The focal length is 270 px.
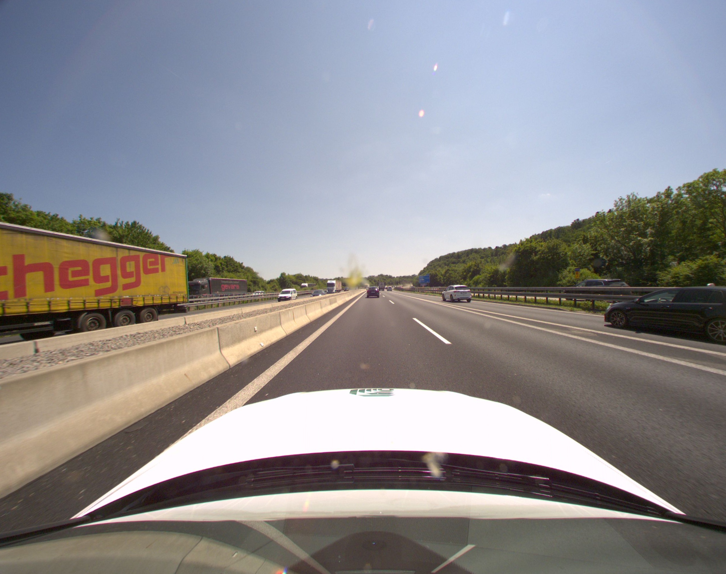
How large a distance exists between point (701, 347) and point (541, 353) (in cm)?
402

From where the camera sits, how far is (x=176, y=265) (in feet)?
52.4

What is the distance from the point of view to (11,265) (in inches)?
336

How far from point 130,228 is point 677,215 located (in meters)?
92.2

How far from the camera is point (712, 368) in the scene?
4.82 meters

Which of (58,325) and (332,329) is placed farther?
(58,325)

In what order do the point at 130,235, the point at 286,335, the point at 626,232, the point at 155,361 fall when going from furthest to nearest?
the point at 130,235
the point at 626,232
the point at 286,335
the point at 155,361

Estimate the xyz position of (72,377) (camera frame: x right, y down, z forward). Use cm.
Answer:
(-293, 90, 269)

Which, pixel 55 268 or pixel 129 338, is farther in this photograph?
pixel 55 268

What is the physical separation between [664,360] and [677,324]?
390cm

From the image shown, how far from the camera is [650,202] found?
48.6 meters

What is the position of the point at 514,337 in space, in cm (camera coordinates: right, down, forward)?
(435, 151, 805)

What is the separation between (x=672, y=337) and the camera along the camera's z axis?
24.9 ft

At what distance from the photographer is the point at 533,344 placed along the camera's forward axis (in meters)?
7.05

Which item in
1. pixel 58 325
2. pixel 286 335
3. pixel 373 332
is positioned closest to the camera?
pixel 286 335

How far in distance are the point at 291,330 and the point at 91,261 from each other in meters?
9.11

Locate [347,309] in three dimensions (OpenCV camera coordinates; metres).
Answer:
(-1.48, 1.69, 19.20)

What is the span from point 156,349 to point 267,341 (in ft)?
11.7

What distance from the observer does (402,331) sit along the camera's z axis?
943 centimetres

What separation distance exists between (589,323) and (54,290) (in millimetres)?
19997

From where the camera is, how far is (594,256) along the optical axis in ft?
176

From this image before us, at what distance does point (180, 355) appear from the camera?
4.21 meters

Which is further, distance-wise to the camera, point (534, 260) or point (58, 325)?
point (534, 260)
